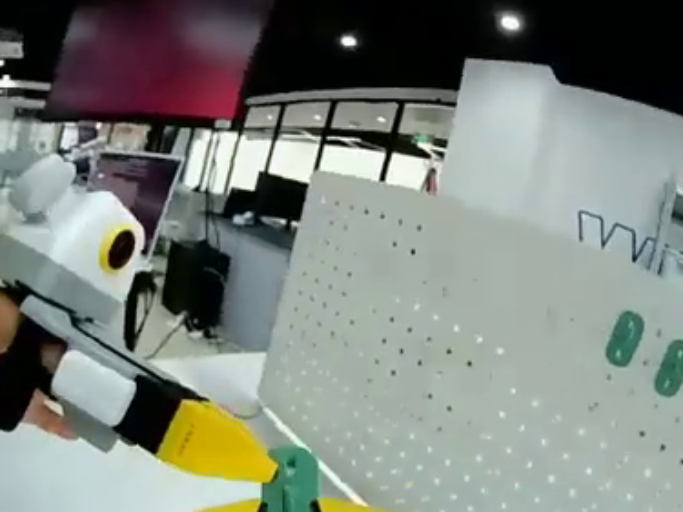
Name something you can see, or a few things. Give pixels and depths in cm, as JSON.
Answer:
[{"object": "white perforated mounting board", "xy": [518, 416], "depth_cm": 30.0}]

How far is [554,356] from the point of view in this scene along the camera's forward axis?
11.31 inches

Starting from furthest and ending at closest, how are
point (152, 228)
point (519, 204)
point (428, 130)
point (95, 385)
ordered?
point (428, 130) > point (519, 204) > point (152, 228) > point (95, 385)

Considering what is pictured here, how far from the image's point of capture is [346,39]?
10.551ft

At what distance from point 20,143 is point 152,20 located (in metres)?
6.16

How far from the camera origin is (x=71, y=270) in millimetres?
146

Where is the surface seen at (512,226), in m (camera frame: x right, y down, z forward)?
(0.157, -0.031, 0.330)

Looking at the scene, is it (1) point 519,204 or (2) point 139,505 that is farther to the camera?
(1) point 519,204

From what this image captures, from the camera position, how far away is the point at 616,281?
10.13 inches

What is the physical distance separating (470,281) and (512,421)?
137mm

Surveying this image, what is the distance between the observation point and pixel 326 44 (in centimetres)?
396.9

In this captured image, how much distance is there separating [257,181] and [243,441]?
2.94 m

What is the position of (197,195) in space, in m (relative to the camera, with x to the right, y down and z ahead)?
(-2.215, -1.000, 5.723)

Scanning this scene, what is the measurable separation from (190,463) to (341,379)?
0.35 meters

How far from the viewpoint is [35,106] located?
15.029ft

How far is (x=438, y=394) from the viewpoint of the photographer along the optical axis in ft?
1.19

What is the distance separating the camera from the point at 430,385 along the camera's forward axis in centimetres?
37.0

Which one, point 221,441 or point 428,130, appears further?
point 428,130
